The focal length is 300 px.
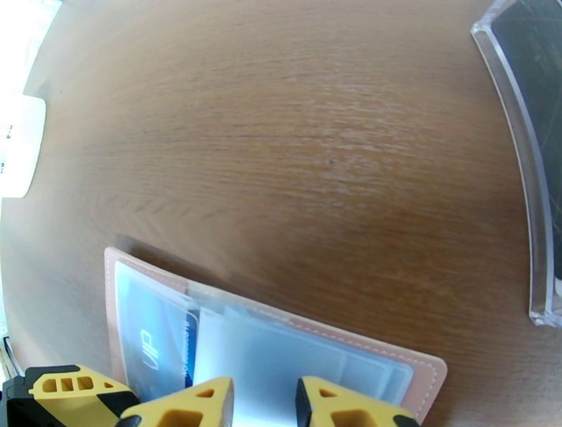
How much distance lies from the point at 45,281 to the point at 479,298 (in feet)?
0.97

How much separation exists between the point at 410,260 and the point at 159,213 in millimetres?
104

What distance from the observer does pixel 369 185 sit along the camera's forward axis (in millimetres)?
89

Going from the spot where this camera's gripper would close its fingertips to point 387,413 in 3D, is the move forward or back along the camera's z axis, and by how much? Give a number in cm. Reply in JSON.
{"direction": "back", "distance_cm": 2.7}

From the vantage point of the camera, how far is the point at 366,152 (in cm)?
8.9

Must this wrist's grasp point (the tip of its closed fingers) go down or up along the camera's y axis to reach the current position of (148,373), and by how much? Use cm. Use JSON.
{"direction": "down", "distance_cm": 2.3}

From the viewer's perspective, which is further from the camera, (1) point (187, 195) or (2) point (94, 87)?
(2) point (94, 87)

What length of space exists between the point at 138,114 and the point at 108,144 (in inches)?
1.17

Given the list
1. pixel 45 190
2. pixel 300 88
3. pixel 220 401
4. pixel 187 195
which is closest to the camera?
pixel 220 401

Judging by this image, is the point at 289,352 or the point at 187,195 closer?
the point at 289,352

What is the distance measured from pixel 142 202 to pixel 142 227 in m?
0.01

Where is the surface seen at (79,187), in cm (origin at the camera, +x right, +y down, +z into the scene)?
(-13.1, -3.0, 16.1)

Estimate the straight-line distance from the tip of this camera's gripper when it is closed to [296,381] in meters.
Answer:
0.01

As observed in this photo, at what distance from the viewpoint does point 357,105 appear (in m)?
0.09

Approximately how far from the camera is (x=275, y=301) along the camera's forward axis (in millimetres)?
104

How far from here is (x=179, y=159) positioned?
0.398 feet

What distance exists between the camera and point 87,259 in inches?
6.19

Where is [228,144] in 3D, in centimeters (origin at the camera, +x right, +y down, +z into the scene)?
(-1.9, -3.4, 11.1)

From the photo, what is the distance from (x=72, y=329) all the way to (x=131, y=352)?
9.4cm

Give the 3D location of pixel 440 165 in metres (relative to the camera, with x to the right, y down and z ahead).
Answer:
(0.051, -0.021, 0.079)

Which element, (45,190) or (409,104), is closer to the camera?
(409,104)

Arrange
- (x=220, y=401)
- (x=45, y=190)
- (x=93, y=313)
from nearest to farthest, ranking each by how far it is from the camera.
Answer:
1. (x=220, y=401)
2. (x=93, y=313)
3. (x=45, y=190)

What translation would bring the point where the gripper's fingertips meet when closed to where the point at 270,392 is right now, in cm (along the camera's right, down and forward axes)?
(-0.4, 1.2, 1.1)

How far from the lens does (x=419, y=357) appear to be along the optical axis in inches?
3.21

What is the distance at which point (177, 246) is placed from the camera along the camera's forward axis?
0.12 m

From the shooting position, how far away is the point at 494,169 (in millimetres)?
71

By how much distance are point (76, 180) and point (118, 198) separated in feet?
0.19
